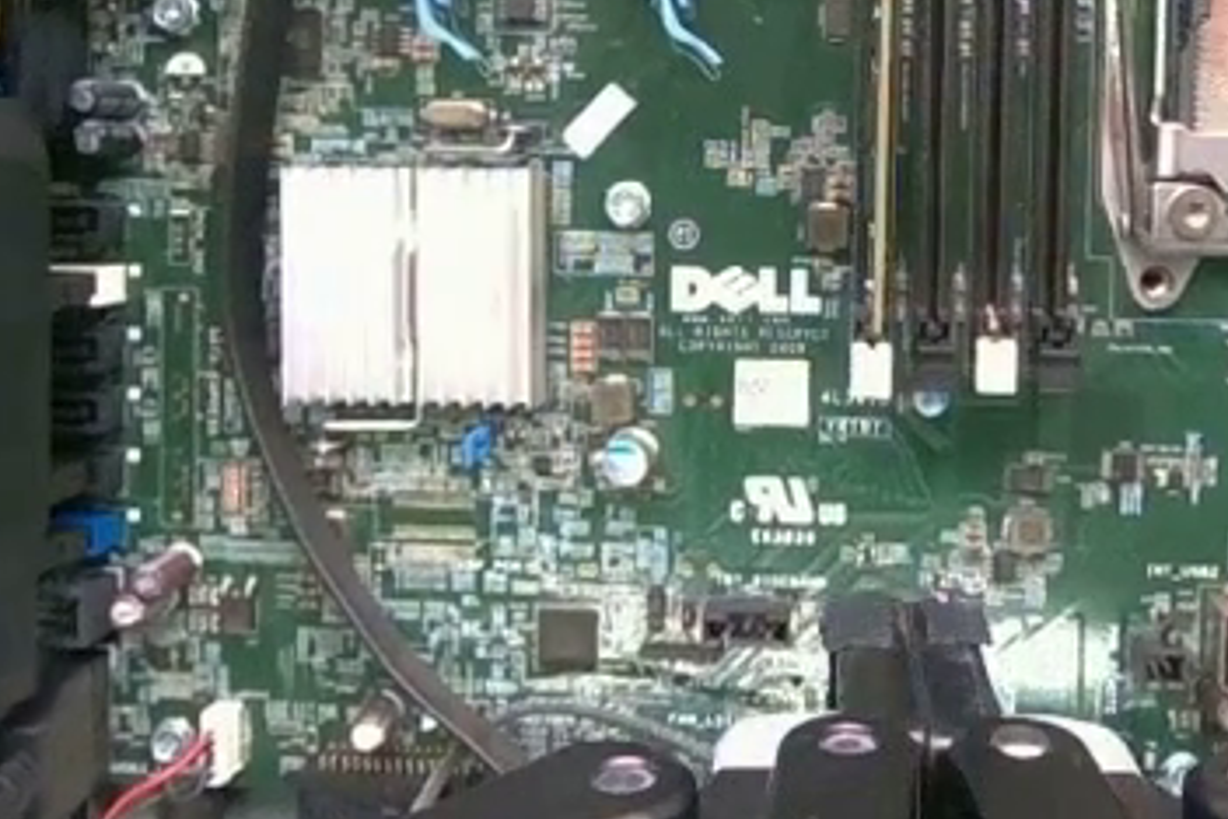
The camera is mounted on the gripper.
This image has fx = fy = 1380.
- Across, is the heatsink at (x=411, y=264) bigger than 0.02 meters?
- yes
- The motherboard at (x=1033, y=54) to the heatsink at (x=411, y=264), how far?
- about 0.114 meters
